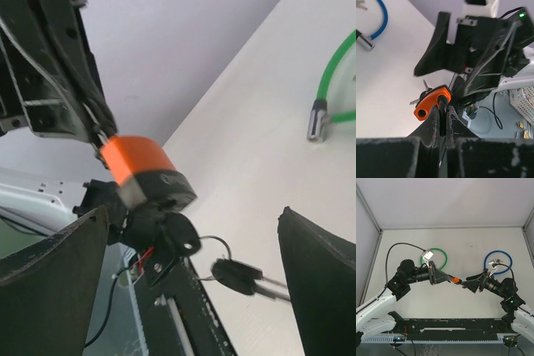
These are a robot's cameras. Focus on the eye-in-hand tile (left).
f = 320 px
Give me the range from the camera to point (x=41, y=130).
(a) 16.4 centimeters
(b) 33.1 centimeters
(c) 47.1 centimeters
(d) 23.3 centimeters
d
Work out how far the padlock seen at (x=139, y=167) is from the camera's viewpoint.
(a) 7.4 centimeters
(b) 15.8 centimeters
b
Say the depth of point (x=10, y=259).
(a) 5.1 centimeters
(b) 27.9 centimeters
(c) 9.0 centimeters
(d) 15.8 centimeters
c
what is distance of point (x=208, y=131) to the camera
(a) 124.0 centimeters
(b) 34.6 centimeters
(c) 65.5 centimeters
c
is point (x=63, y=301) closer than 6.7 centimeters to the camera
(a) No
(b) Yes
a
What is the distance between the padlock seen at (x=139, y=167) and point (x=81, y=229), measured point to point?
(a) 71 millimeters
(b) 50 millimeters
b
